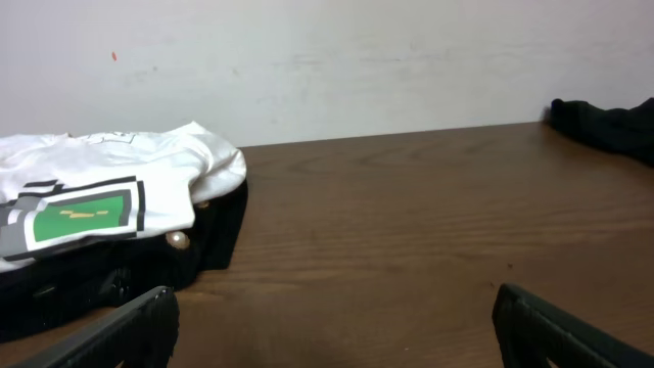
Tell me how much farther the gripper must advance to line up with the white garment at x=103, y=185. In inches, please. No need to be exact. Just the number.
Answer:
8
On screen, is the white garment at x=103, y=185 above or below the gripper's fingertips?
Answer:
above
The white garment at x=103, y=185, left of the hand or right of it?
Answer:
left
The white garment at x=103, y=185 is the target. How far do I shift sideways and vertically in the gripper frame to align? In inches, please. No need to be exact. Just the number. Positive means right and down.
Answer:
-9, 3
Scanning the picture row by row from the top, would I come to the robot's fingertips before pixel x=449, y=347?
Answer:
yes
